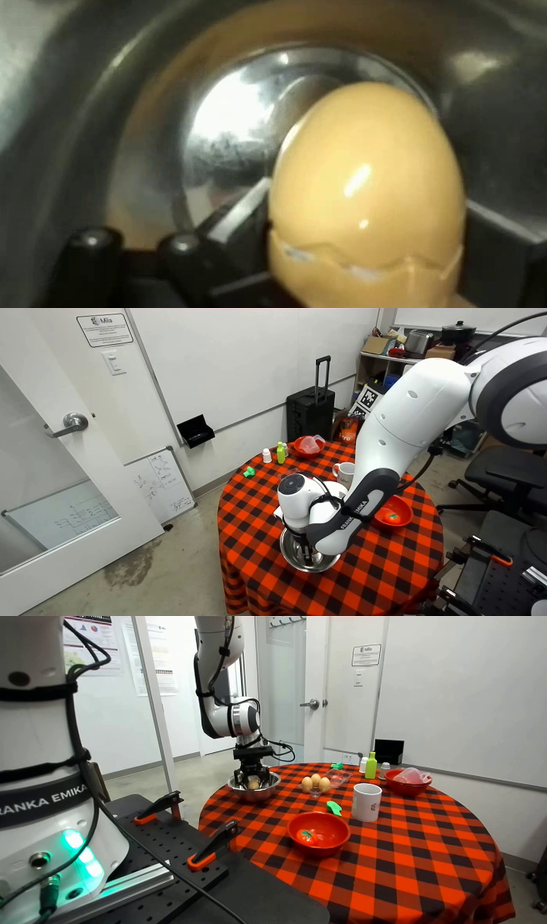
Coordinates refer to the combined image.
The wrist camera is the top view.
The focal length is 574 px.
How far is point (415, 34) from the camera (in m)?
0.171
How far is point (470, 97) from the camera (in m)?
0.172
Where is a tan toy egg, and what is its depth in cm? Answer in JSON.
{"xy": [365, 168], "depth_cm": 13.1}
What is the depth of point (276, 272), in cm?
13.6
